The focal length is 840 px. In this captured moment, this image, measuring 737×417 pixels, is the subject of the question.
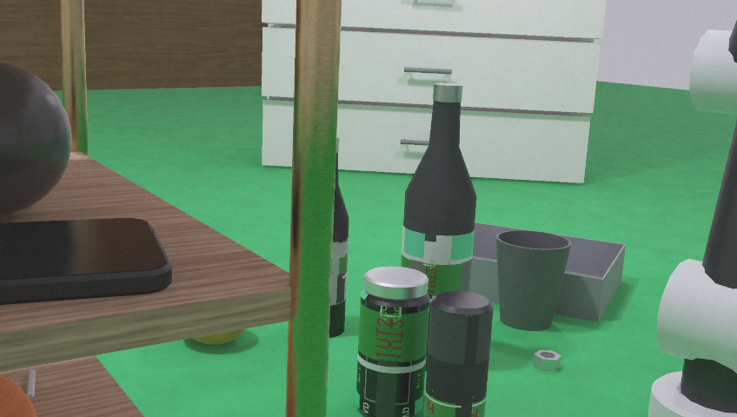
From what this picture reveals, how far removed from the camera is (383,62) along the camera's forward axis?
1910mm

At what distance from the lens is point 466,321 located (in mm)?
689

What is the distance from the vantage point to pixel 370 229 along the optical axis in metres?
1.47

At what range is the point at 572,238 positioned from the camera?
4.128 feet

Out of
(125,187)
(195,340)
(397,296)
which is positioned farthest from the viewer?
(195,340)

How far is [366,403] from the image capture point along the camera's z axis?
77.6 centimetres

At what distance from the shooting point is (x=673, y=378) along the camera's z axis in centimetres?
81.7

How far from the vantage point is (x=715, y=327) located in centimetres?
73.0

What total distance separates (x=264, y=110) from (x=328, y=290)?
1719 mm

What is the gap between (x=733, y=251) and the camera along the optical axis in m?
0.74

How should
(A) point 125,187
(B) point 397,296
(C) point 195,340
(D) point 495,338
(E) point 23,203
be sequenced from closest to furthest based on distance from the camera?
(E) point 23,203
(A) point 125,187
(B) point 397,296
(C) point 195,340
(D) point 495,338

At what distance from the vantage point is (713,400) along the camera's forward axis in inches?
29.57

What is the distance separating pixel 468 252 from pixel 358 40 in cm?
111.7

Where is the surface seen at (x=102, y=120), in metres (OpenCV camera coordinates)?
(-0.860, -0.285, 2.701)

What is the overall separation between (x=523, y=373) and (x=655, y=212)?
37.24 inches

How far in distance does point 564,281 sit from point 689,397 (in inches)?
12.48

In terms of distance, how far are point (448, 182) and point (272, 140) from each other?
1183 mm

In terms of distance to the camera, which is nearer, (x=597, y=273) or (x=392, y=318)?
(x=392, y=318)

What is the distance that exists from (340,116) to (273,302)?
5.573 ft

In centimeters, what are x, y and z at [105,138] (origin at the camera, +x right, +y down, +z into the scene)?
(-73.4, -19.5, 233.7)

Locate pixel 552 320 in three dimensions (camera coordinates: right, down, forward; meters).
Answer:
(0.228, 0.138, 1.037)

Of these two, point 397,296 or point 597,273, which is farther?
point 597,273
